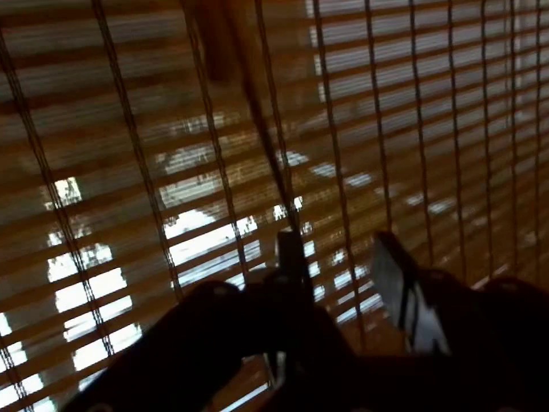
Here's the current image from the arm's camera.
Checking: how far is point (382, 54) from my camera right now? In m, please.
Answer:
About 0.349m from the camera.
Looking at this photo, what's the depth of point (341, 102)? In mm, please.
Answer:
It's about 337mm away.
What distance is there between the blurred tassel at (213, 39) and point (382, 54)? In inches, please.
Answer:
I get 5.9in.
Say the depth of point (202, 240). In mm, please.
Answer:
297mm.
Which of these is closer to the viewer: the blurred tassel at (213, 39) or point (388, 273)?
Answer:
The closer one is point (388, 273).
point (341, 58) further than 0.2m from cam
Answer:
yes
